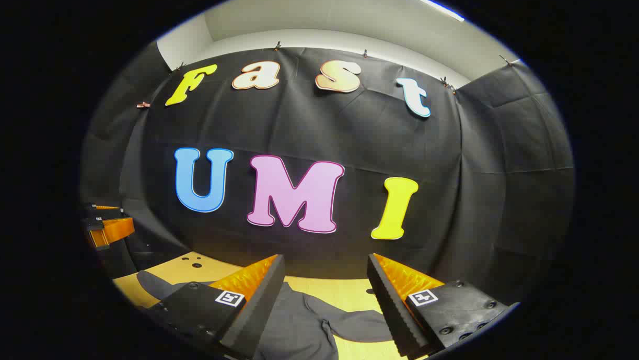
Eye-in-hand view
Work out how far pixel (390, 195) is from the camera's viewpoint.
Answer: 0.620 meters from the camera.
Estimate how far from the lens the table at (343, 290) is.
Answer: 0.570 meters, roughly.
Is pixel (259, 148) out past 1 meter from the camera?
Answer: no
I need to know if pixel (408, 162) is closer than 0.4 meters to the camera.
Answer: no
